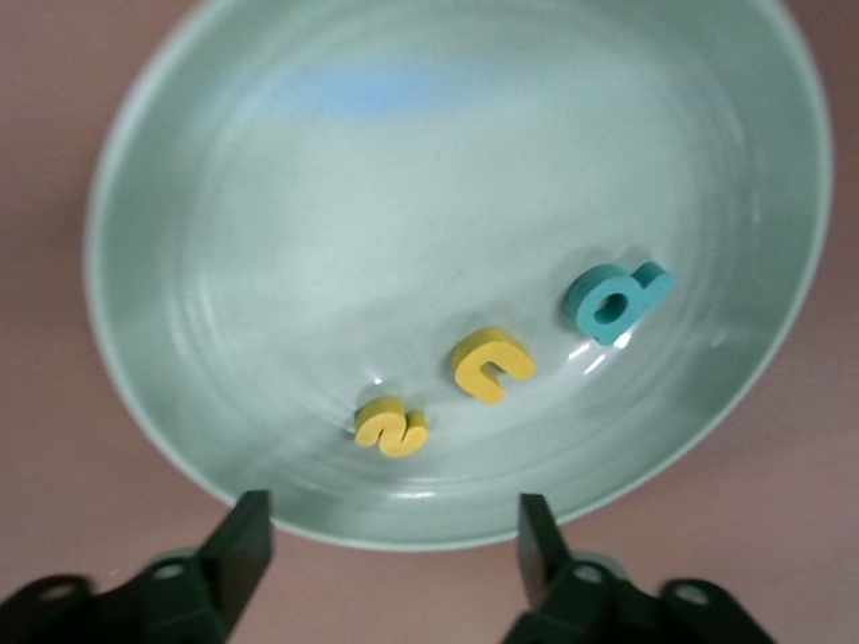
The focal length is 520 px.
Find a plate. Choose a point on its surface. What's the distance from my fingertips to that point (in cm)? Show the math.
Where the fingertips would meet: pixel (398, 513), depth ≈ 16.4 cm
Plate: pixel (201, 227), depth ≈ 13.5 cm
Forward = object depth − fingertip depth = 13.5 − 16.4 = -2.9 cm
Right of the fingertips ≈ -4.9 cm
Down from the fingertips ≈ -8.5 cm
Total distance = √(forward² + right² + down²) = √((-2.9)² + (-4.9)² + (-8.5)²) = 10.2 cm
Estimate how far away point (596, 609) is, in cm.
9.8
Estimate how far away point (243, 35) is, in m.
0.105
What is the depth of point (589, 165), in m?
0.146
